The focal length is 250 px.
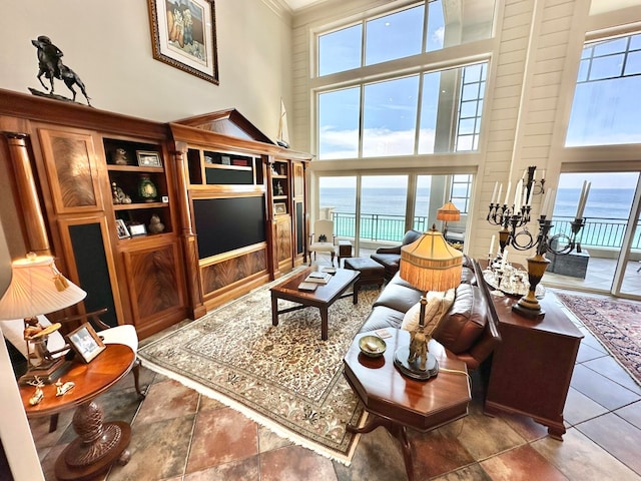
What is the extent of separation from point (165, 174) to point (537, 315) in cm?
347

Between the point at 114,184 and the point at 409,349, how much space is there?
3025mm

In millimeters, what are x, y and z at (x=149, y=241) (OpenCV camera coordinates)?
(-1773, 5, 2625)

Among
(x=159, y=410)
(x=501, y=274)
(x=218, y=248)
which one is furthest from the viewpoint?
(x=218, y=248)

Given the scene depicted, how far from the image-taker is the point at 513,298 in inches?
77.9

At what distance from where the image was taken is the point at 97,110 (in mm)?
2080

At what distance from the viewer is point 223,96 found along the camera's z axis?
13.0ft

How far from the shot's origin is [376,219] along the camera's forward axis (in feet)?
19.3

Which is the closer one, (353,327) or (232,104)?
(353,327)

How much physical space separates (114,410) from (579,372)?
3.78 meters

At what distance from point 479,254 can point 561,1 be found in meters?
3.61

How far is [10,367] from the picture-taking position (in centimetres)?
75

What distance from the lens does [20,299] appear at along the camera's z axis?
1285mm

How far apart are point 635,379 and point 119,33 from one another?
580 centimetres

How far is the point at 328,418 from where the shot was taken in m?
1.76

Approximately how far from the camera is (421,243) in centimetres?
130

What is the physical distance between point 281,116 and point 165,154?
2430 mm

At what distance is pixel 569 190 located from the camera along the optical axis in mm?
3867

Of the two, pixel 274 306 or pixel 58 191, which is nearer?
pixel 58 191

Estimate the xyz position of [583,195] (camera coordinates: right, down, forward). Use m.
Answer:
(1.60, -0.27, 1.53)

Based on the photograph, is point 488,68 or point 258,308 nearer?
point 258,308

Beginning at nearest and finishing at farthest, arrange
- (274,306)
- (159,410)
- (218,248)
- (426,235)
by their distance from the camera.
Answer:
(426,235), (159,410), (274,306), (218,248)

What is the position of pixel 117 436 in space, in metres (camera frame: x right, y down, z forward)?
(-1.26, 1.22, 1.57)
